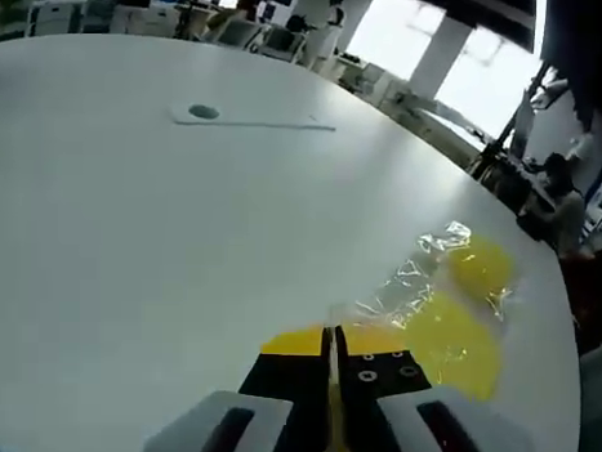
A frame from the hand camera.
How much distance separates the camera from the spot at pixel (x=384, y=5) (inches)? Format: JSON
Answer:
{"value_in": 158}
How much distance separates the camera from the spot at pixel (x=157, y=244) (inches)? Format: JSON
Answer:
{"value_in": 6}
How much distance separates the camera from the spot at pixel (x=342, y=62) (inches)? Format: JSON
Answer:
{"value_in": 155}
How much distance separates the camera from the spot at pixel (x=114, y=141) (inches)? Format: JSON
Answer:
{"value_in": 8}
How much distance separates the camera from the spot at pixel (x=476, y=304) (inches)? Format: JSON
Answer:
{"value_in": 9}
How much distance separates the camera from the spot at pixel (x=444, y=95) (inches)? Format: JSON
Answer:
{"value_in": 151}
